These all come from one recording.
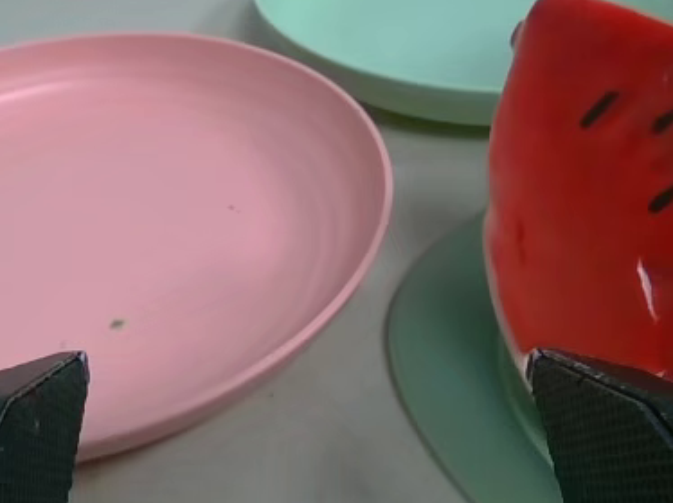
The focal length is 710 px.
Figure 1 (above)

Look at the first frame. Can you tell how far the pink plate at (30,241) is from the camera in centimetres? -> roughly 21.1 centimeters
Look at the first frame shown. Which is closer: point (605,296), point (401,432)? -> point (605,296)
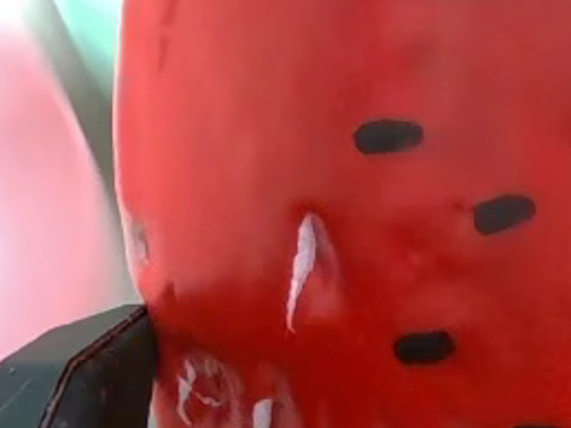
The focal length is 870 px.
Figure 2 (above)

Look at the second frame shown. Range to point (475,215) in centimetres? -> roughly 6.1 centimeters
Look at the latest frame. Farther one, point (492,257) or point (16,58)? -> point (16,58)
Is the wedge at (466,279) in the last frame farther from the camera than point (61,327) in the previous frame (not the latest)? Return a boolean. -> false
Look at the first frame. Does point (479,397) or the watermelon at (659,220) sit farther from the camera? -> point (479,397)
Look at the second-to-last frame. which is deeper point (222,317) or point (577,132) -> point (222,317)
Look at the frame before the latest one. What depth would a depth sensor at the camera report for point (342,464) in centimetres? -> roughly 16.0 centimeters
